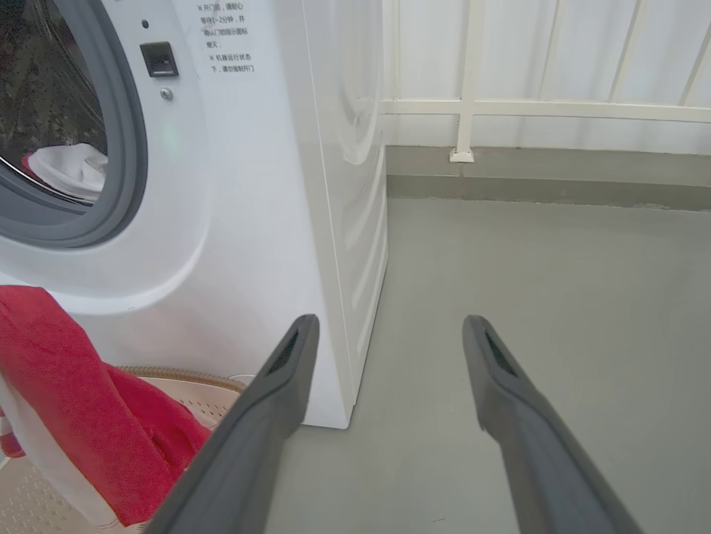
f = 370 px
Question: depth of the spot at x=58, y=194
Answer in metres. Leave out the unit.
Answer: 0.437

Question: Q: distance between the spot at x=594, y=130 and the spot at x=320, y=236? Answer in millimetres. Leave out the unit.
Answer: 1155

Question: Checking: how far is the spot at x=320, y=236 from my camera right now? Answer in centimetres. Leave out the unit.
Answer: 30.9

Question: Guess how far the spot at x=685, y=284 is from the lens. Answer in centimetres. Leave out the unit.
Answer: 67.1

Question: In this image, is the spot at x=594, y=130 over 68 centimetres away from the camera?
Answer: Yes.

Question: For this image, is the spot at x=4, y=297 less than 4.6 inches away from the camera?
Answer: No.

